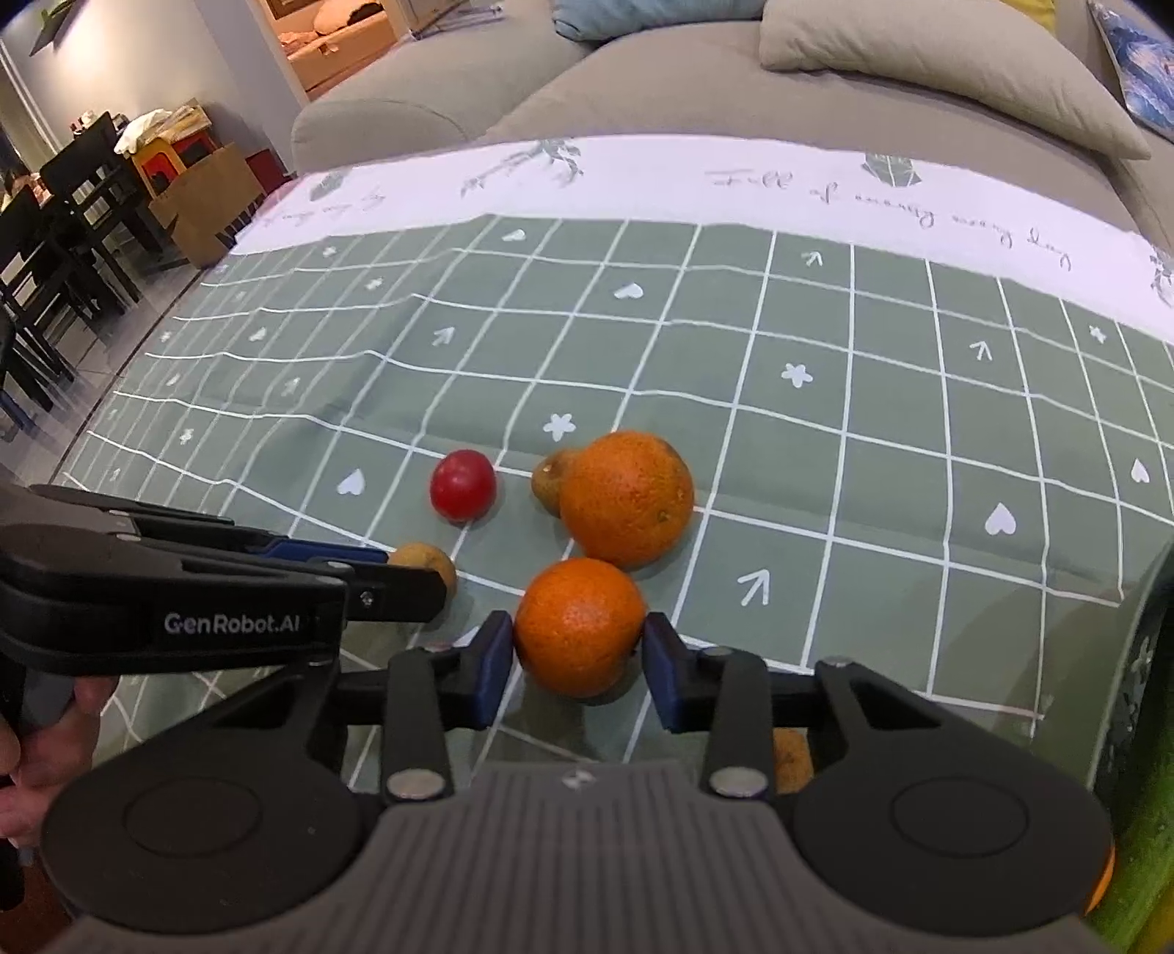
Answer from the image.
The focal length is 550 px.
Quick check: width of the red fruit?
a. 0.072 metres
b. 0.044 metres
c. 0.016 metres
d. 0.027 metres
d.

the orange at (x=580, y=614) how wide
a. 0.032 metres
b. 0.064 metres
a.

depth of the paper bag
a. 4.668 metres
b. 2.450 metres
c. 0.675 metres
d. 1.286 metres
d.

Let me know the depth of the red fruit.
a. 0.104 metres
b. 0.212 metres
b.

